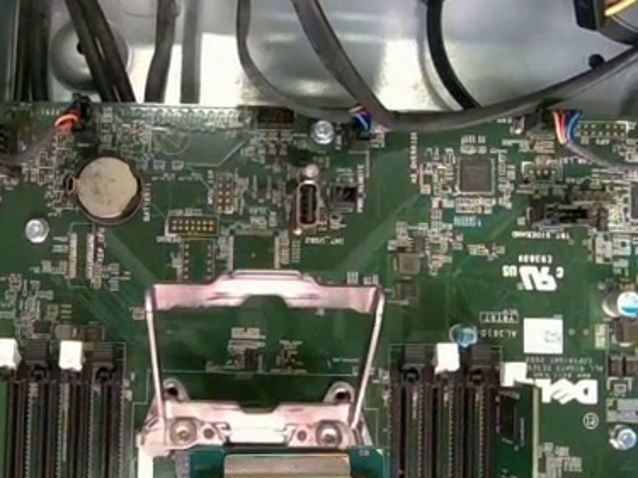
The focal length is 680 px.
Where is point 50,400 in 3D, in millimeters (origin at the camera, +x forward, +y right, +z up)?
(205, -86, -52)

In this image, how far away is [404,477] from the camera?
21.6cm

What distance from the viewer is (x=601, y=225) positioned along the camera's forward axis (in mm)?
236

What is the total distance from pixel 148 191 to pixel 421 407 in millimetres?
113

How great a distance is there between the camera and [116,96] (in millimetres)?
236

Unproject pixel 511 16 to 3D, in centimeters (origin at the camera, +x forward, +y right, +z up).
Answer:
(26.0, 6.9, 8.1)

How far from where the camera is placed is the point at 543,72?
25.8 centimetres

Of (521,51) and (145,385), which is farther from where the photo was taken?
(521,51)

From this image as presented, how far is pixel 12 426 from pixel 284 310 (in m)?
0.096

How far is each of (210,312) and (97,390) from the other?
44mm

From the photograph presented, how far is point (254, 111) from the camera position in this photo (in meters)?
0.229

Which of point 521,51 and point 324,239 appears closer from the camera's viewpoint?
point 324,239

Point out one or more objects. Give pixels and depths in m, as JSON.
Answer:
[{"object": "cpu cover", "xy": [266, 281], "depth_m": 0.167}, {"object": "motherboard", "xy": [495, 256], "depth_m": 0.233}]

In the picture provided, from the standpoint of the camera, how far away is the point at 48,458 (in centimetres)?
20.4

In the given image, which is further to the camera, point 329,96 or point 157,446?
point 329,96

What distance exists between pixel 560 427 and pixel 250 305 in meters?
0.109

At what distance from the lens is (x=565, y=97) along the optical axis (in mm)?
231

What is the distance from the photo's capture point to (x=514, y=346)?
0.753 ft
